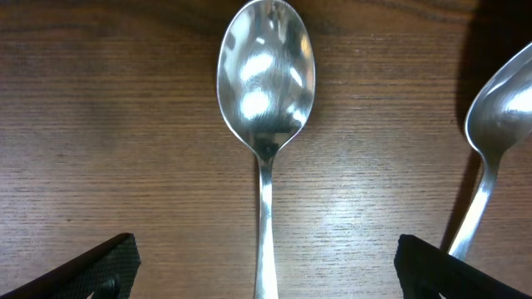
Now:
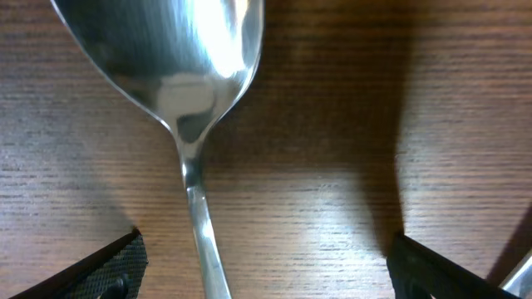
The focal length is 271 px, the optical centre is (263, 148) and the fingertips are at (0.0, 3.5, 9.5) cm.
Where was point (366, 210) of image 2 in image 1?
[363, 201]
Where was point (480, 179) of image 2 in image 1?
[426, 180]
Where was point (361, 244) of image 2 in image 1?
[360, 224]
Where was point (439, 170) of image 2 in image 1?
[402, 175]
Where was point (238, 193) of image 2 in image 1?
[286, 191]
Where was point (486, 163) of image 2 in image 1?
[428, 170]
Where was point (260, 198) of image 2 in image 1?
[299, 194]
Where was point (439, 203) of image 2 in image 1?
[404, 196]
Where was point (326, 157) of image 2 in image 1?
[338, 168]
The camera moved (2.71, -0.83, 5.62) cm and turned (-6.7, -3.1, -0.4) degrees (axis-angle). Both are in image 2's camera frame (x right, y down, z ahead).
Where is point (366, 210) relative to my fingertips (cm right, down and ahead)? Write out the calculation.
In image 1: (363, 201)
Lens distortion: small
Corrected for the turn = (363, 201) rotated by (6.7, 3.1, 0.4) degrees = (378, 170)
Shift in y = 170 - 210 = -40 px
Pixels from centre = 170 - 148 = 22 px
Depth = (focal length · move down - pixels from centre · move ahead) / shift = (271 · (-0.83) - 22 · 5.62) / (-40) = (-224.93 - 123.64) / (-40) = -348.57 / (-40) = 8.7 cm
Right of the camera = (x - centre x) · depth / focal length = (366 - 263) · 8.7 / 271 = 3.3 cm
Down from the camera = (y - centre y) · depth / focal length = (210 - 148) · 8.7 / 271 = 2.0 cm
From the fingertips = (right, down, depth) - fingertips = (3.3, 2.0, 8.7) - (0.0, 3.5, 9.5) = (3.3, -1.5, -0.8) cm
If I closed now, would that point be between the fingertips? maybe
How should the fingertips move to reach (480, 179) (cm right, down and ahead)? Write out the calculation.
In image 1: (426, 180)
Lens distortion: small
Corrected for the turn = (426, 180) rotated by (6.7, 3.1, 0.4) degrees = (445, 150)
Shift in x = 445 - 480 = -35 px
Pixels from centre = 445 - 263 = 182 px
Depth = (focal length · move right - pixels from centre · move ahead) / shift = (271 · 2.71 - 182 · 5.62) / (-35) = (734.41 - 1022.84) / (-35) = -288.43 / (-35) = 8.2 cm
Right of the camera ≈ 6.7 cm
Down from the camera ≈ 1.0 cm
From the fingertips = (right, down, depth) - fingertips = (6.7, 1.0, 8.2) - (0.0, 3.5, 9.5) = (6.7, -2.5, -1.3) cm
If I closed now, would that point be between the fingertips? no
